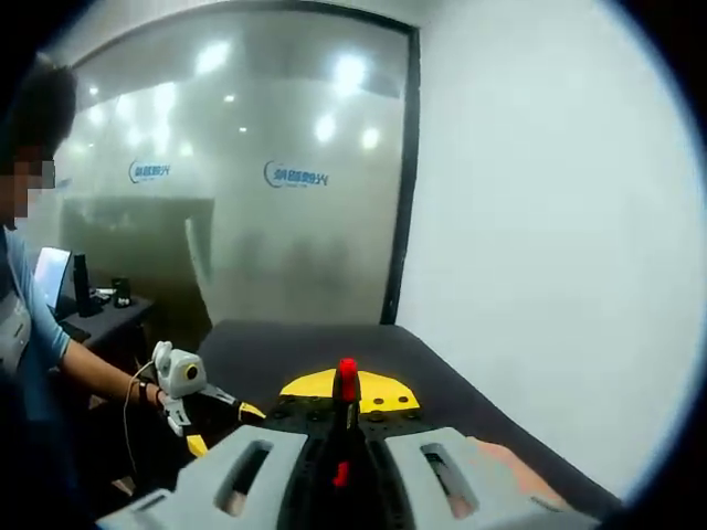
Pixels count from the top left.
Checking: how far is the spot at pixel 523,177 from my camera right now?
About 0.399 metres

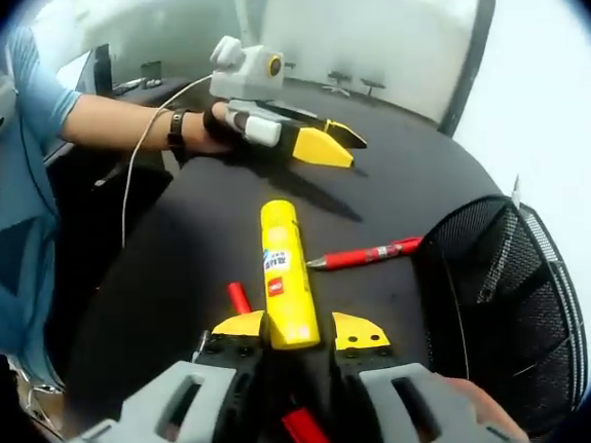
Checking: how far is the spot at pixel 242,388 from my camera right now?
About 0.051 metres

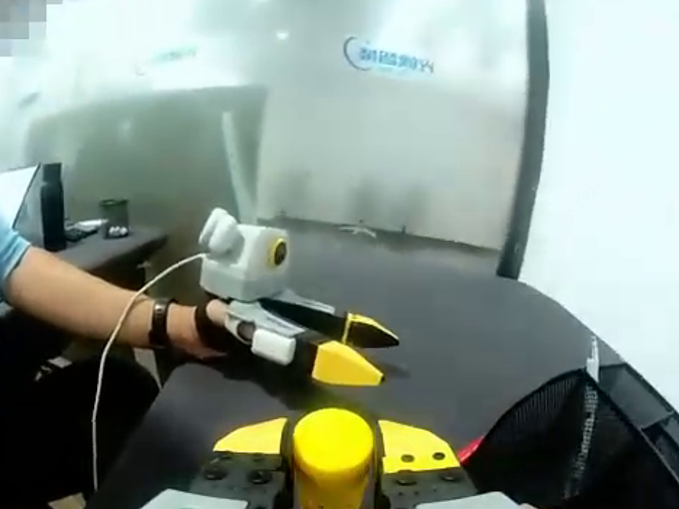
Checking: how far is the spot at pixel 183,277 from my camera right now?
About 0.857 metres

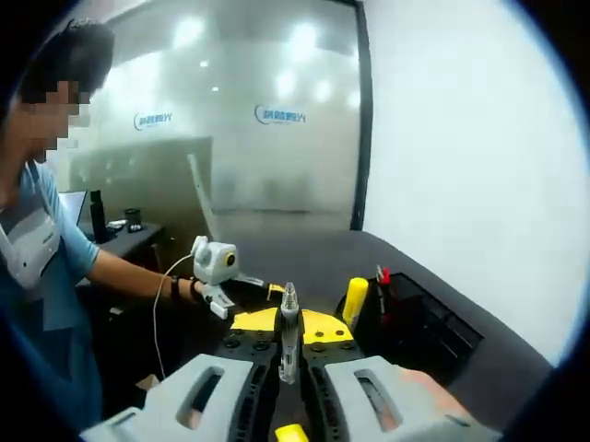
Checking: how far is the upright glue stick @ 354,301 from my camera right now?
About 0.275 metres

